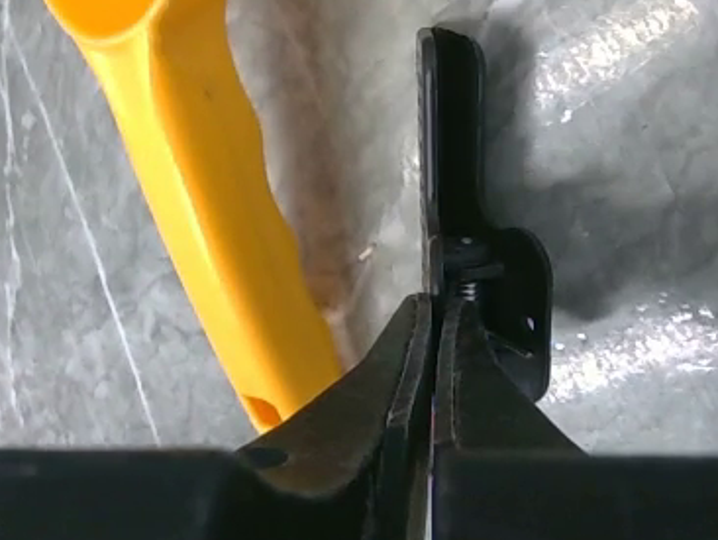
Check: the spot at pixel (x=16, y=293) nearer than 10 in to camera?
No.
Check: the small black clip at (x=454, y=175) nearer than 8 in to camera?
Yes.
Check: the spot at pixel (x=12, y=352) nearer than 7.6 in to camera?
No.
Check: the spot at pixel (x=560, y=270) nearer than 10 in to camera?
Yes.
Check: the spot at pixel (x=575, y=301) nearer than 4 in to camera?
No.
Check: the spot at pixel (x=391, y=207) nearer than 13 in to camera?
Yes.
